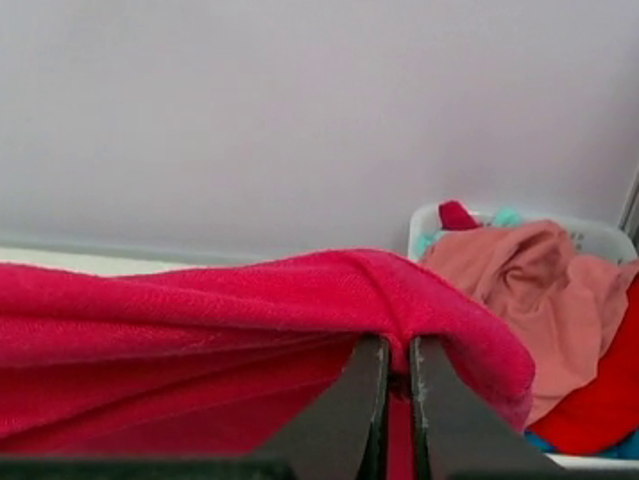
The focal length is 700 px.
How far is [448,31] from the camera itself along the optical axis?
698 mm

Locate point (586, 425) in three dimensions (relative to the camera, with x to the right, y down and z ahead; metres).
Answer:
(0.239, 0.166, 0.601)

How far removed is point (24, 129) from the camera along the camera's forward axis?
84.2 centimetres

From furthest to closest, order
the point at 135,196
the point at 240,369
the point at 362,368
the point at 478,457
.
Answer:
the point at 135,196 → the point at 240,369 → the point at 362,368 → the point at 478,457

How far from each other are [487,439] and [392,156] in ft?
2.393

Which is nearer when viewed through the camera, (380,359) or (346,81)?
(380,359)

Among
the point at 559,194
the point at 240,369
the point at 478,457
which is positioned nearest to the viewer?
the point at 478,457

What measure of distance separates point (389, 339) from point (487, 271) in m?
0.514

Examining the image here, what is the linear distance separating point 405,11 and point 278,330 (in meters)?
0.607

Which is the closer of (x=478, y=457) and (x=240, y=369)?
(x=478, y=457)

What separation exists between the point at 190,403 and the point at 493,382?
0.065 m

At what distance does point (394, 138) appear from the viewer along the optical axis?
30.89 inches

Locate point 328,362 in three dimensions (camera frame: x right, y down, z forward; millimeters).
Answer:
(2, 26, 151)

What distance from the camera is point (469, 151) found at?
78.2 centimetres

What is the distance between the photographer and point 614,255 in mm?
792

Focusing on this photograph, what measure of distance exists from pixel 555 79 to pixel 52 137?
56.6 cm

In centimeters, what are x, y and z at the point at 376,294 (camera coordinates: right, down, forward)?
(1.2, 1.1, 13.8)

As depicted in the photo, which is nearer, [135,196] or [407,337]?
[407,337]

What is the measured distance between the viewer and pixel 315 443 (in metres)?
0.082

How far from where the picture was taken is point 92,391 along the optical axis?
15.4 cm

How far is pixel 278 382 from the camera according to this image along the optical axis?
15.2cm

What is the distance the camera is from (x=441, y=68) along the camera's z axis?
72.4 centimetres
